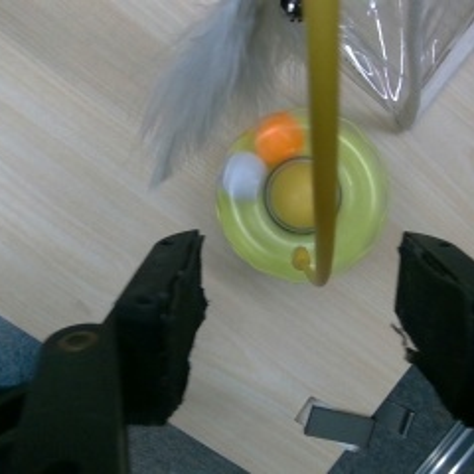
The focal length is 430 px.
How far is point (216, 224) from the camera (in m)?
0.26
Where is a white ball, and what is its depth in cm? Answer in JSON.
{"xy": [243, 176], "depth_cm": 20.9}
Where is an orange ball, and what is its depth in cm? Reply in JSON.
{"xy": [279, 137], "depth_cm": 20.8}
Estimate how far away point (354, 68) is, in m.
0.26
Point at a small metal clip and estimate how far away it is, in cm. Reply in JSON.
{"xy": [348, 423], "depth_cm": 28.3}
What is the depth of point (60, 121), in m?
0.25
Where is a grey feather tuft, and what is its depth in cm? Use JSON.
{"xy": [200, 60], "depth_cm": 24.8}
